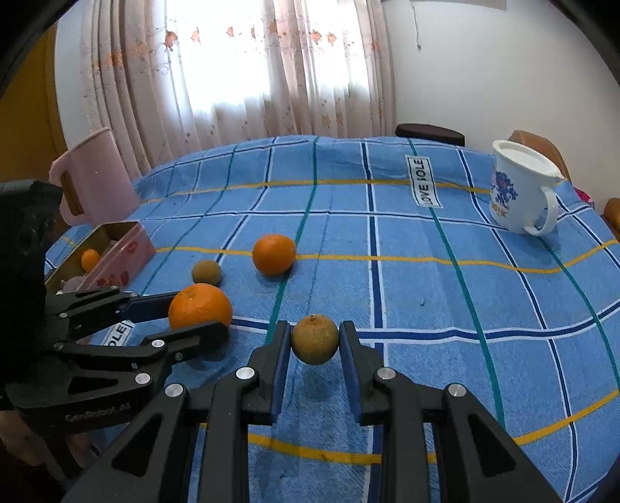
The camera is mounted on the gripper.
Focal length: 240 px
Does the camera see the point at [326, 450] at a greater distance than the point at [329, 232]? No
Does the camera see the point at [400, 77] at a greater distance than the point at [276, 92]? Yes
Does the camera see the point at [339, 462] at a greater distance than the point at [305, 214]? No
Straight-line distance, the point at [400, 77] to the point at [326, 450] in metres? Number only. 2.676
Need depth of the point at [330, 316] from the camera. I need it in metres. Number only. 0.166
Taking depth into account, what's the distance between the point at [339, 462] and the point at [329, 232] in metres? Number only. 0.204
